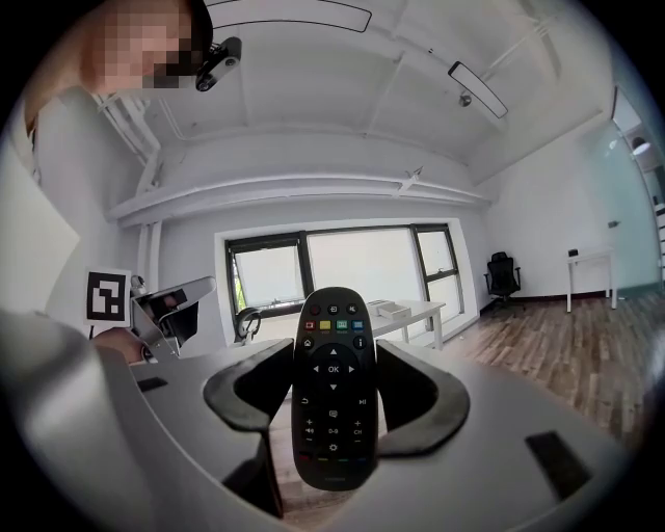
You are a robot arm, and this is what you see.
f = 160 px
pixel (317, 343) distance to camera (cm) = 10
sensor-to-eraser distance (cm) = Not in view
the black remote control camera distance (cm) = 9
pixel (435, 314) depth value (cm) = 115
